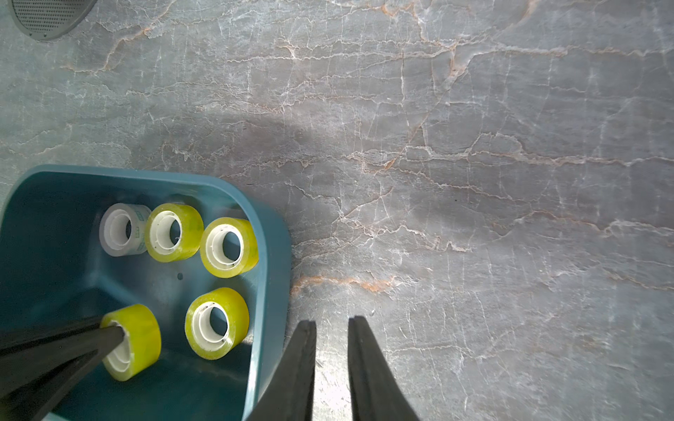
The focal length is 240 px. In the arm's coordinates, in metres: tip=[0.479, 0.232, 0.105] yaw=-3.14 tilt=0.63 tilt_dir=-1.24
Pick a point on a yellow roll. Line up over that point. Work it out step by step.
Yellow roll: pixel (134, 354)
Going straight down, the gripper lands at: (360, 290)
Offset right in the image ≈ -0.163 m
Offset up in the image ≈ -0.044 m
Image right, in the arm's axes = (cos(yaw), sin(yaw)) = (cos(-3.14), sin(-3.14)) = (-1.000, -0.002)
Image up, in the arm's axes = (-sin(yaw), cos(yaw)) = (0.002, -1.000)
Move = offset right × image right + offset up × image up = -0.163 × (-1.000, -0.002) + (-0.044) × (0.002, -1.000) = (0.163, 0.044) m
Target = tip + move = (0.479, 0.232) + (0.163, 0.044) = (0.642, 0.276) m
Distance to move = √(0.163² + 0.044²) = 0.169 m
Lined up already (within 0.02 m)? 0.169 ≥ 0.02, so no
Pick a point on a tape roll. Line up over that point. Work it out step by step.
Tape roll: pixel (209, 344)
Going straight down, the gripper lands at: (360, 290)
Offset right in the image ≈ -0.123 m
Offset up in the image ≈ -0.045 m
Image right, in the arm's axes = (cos(yaw), sin(yaw)) = (cos(-3.14), sin(-3.14)) = (-1.000, -0.002)
Image up, in the arm's axes = (-sin(yaw), cos(yaw)) = (0.002, -1.000)
Move = offset right × image right + offset up × image up = -0.123 × (-1.000, -0.002) + (-0.045) × (0.002, -1.000) = (0.123, 0.045) m
Target = tip + move = (0.479, 0.232) + (0.123, 0.045) = (0.602, 0.277) m
Distance to move = √(0.123² + 0.045²) = 0.131 m
Lined up already (within 0.02 m)? 0.131 ≥ 0.02, so no
